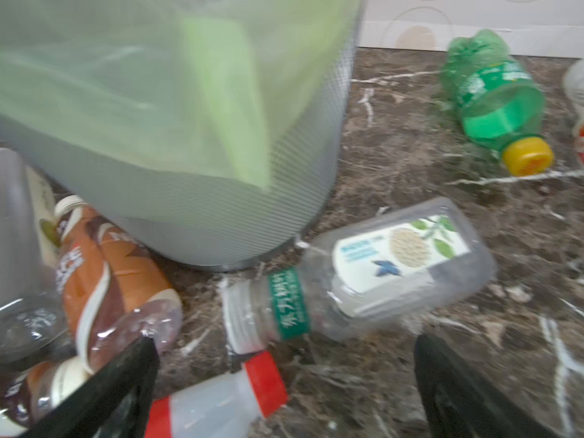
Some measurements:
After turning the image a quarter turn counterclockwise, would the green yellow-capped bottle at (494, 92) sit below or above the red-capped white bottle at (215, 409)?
Above
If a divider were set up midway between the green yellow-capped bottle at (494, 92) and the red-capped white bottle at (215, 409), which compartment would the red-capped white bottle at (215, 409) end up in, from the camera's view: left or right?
Left
